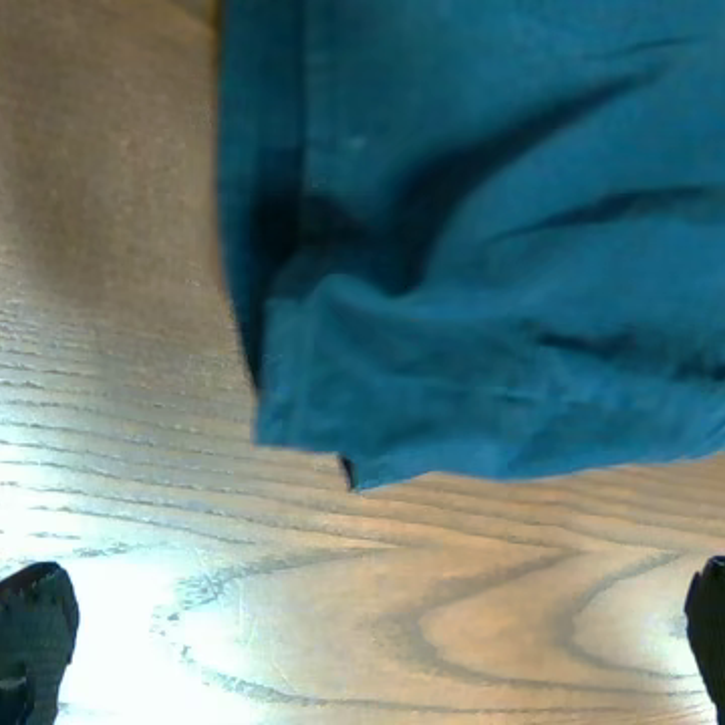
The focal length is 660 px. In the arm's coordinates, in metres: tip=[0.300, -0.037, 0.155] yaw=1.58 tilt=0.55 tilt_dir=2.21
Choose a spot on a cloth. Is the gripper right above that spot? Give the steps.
Cloth: at (617, 222)
Spot straight below the gripper: (182, 393)
Gap right in the picture ≈ 0.196 m
Gap up in the picture ≈ 0.070 m
Picture right, in the arm's axes = (cos(yaw), sin(yaw)) = (cos(1.58), sin(1.58)) = (-0.009, 1.000)
Picture up, in the arm's axes = (-sin(yaw), cos(yaw)) = (-1.000, -0.009)
Move = gap right × picture right + gap up × picture up = 0.196 × (-0.009, 1.000) + 0.070 × (-1.000, -0.009) = (-0.072, 0.195) m
Goal = tip + move = (0.300, -0.037) + (-0.072, 0.195) = (0.228, 0.158) m
Length of the move = √((-0.072)² + 0.195²) = 0.208 m
Lined up (within 0.02 m)? 0.208 ≥ 0.02, so no
